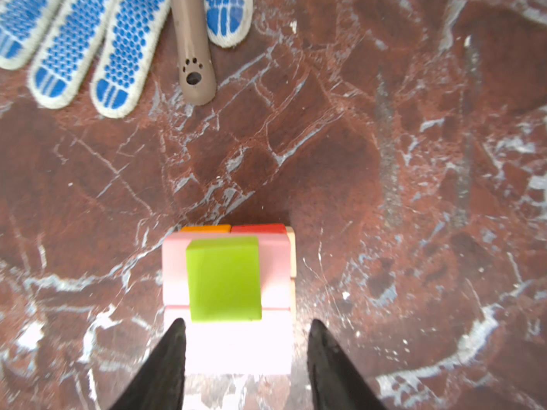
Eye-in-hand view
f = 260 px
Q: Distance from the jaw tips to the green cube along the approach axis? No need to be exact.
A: 2 centimeters
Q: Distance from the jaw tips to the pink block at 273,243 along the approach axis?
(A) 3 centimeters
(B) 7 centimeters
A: A
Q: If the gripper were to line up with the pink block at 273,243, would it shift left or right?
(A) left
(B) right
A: B
